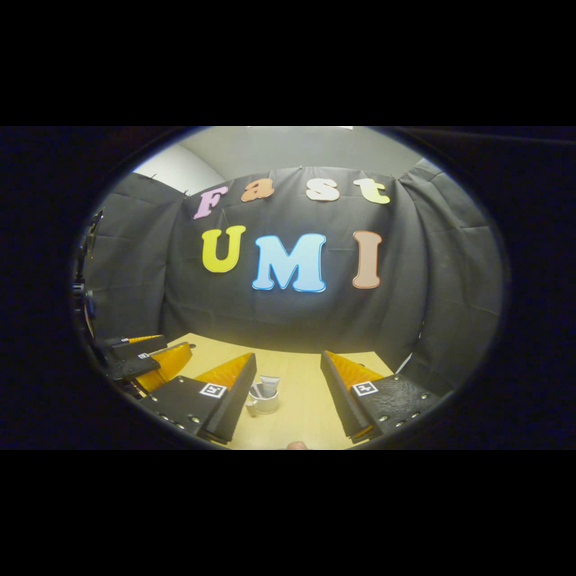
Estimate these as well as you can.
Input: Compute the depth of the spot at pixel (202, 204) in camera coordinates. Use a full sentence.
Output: The spot at pixel (202, 204) sits 0.780 meters from the camera.
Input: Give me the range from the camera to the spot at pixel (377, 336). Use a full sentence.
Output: The camera sees the spot at pixel (377, 336) at a depth of 0.662 meters.
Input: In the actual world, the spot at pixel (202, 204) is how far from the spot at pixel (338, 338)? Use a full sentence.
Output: The straight-line distance between the spot at pixel (202, 204) and the spot at pixel (338, 338) is 1.408 meters.
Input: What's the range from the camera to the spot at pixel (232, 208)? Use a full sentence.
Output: The spot at pixel (232, 208) has a depth from the camera of 0.735 meters.
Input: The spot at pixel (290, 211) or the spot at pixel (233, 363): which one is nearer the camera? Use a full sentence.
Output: In the comparison between the spot at pixel (290, 211) and the spot at pixel (233, 363), the closer to the camera is the spot at pixel (233, 363).
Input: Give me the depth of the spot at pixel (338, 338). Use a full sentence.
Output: Relative to the camera, the spot at pixel (338, 338) sits at a depth of 0.694 meters.
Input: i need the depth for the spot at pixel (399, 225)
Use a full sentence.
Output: The range from the camera to the spot at pixel (399, 225) is 0.573 meters.
